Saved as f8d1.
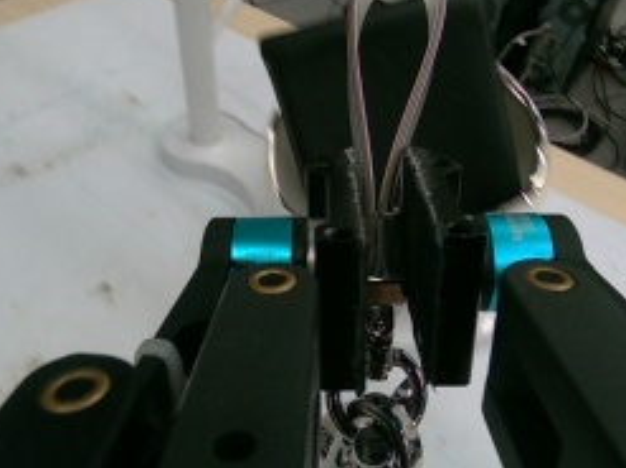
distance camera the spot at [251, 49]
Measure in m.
0.481 m.
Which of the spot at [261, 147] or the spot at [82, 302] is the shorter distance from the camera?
The spot at [82, 302].
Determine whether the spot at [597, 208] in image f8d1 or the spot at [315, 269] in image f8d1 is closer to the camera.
The spot at [315, 269] in image f8d1.
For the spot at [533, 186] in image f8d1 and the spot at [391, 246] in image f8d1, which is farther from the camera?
The spot at [533, 186] in image f8d1.
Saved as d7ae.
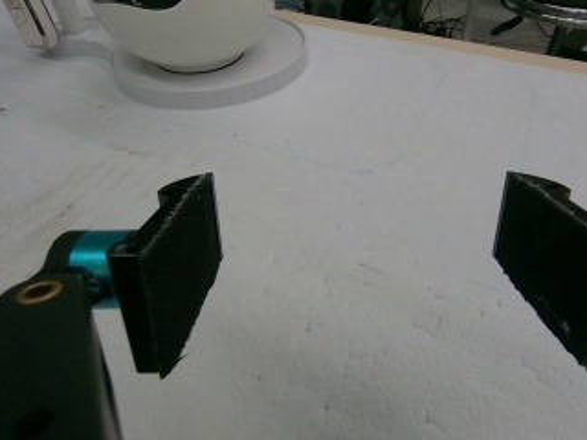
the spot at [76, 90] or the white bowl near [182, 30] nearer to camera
The white bowl near [182, 30].
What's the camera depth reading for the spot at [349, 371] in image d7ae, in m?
0.157 m.
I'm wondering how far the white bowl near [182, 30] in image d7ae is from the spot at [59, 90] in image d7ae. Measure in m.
0.137 m.
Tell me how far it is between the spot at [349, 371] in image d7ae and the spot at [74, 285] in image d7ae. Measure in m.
0.115 m.
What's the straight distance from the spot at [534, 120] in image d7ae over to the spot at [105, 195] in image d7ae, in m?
0.287 m.
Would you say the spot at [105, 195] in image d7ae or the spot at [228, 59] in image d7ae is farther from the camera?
The spot at [228, 59] in image d7ae.
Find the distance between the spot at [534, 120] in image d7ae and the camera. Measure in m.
0.268 m.
